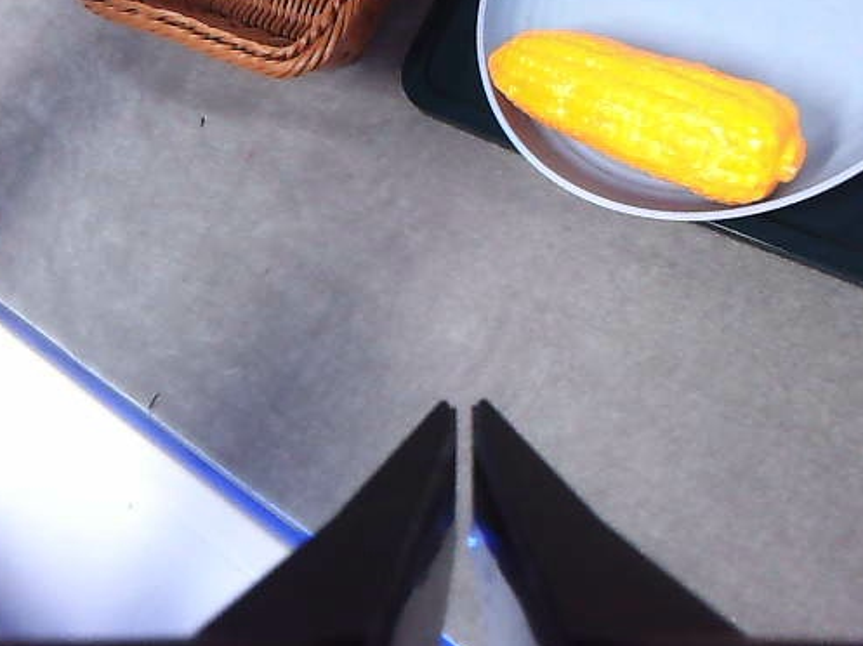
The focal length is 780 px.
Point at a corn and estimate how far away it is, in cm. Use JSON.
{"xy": [718, 134], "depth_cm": 27.9}
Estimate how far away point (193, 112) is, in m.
0.453
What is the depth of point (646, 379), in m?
0.317
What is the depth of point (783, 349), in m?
0.301
